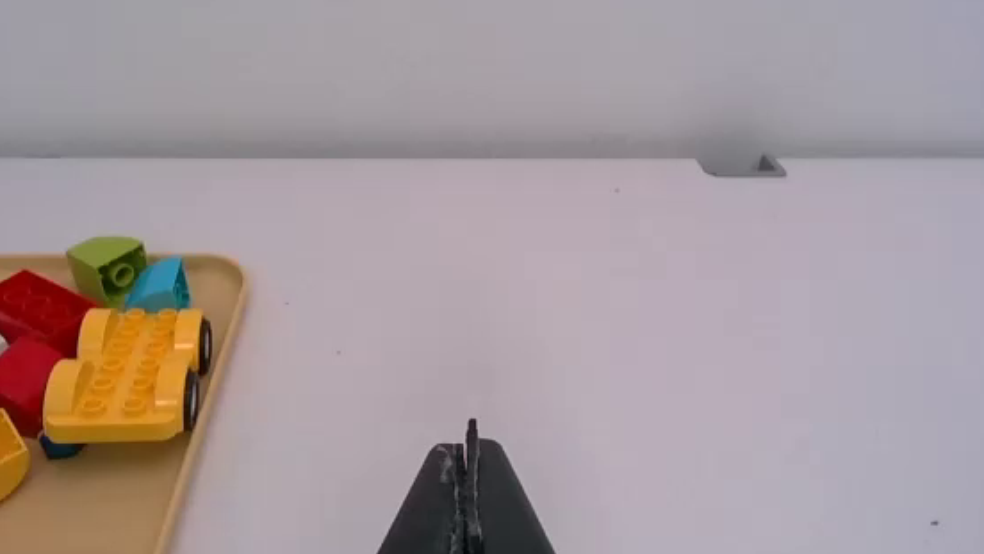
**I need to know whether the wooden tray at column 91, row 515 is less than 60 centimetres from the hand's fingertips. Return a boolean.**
True

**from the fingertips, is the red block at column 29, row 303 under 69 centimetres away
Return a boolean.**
True

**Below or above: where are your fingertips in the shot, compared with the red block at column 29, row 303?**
Below

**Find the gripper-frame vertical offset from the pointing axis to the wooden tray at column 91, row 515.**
Down: 16.3 centimetres

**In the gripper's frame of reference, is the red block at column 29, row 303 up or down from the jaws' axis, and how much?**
Down: 12.3 centimetres

